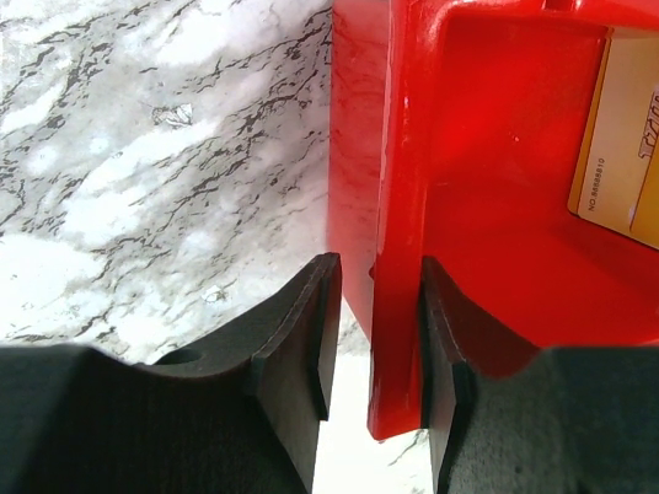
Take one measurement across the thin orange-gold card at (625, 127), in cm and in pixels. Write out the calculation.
Real size ≈ 2.7 cm
Endpoints: (595, 119), (656, 136)
Size in the image = √((656 - 595)² + (136 - 119)²) = 63 px
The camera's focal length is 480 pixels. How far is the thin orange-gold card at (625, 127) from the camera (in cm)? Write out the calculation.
Depth = focal length × real size / size in the image = 480 × 2.7 / 63 = 20.6 cm
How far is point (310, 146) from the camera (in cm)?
17.3
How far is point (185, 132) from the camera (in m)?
0.154
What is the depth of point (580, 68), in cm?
20.2
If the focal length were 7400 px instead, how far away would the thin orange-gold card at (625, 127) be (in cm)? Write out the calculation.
Depth = focal length × real size / size in the image = 7400 × 2.7 / 63 = 317.1 cm
